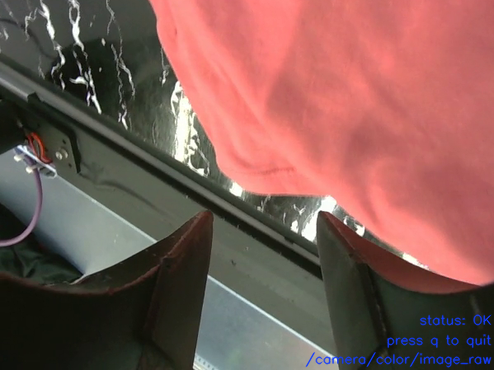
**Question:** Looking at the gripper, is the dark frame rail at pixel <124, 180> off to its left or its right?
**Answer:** Left, no doubt.

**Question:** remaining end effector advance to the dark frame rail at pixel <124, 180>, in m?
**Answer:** That'd be 0.157m.

